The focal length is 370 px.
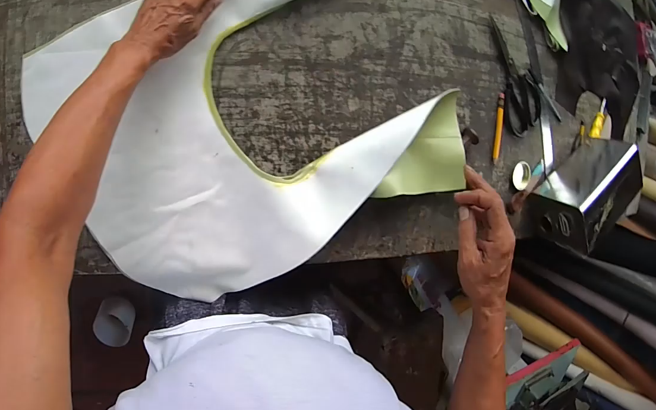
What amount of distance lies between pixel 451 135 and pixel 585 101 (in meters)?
0.46

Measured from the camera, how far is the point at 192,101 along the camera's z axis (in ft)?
1.37

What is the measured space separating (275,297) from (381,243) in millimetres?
206

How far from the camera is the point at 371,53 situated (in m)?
0.48

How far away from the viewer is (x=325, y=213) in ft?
1.59

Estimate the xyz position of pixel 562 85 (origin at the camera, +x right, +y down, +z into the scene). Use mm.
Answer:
(496, -230, 606)

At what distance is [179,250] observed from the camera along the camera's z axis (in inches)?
18.40

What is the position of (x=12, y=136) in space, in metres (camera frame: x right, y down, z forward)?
(-0.411, -0.092, 0.343)

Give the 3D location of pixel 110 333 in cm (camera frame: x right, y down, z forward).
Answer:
(-76.0, 47.9, 108.6)

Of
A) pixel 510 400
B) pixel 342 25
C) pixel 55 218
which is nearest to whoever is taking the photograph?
pixel 55 218

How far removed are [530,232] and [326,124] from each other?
1.657 ft

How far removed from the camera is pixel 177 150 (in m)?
0.43

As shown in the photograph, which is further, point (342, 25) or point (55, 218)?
point (342, 25)

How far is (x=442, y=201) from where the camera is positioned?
23.21 inches

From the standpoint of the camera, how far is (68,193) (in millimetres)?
234

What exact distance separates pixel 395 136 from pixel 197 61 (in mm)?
277

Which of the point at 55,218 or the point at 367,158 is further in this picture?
the point at 367,158

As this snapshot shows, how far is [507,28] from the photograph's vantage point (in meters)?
0.55

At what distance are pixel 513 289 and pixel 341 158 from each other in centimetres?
163.6

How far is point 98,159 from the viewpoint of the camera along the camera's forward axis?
10.64 inches

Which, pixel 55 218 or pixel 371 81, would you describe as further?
pixel 371 81

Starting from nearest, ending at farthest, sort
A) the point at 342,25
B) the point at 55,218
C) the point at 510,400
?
the point at 55,218, the point at 342,25, the point at 510,400

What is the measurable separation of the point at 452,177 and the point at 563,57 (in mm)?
381
